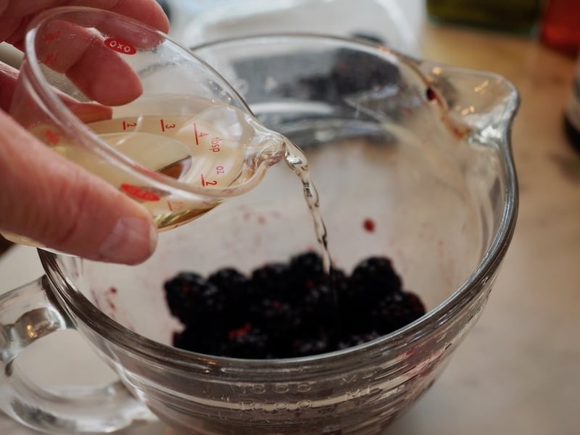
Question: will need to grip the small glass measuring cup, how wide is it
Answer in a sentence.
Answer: A grasp on the small glass measuring cup requires a jaw opening of about 2.8 inches.

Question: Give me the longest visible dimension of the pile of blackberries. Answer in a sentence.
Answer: The true length of the pile of blackberries, not its pixel size, is 3.3 inches.

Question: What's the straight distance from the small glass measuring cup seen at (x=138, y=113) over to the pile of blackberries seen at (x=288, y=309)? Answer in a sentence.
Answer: The real-world distance between the small glass measuring cup seen at (x=138, y=113) and the pile of blackberries seen at (x=288, y=309) is approximately 3.4 inches.

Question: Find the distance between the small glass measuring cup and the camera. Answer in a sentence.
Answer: As far as I can tell, the small glass measuring cup is 12.4 inches from the camera.

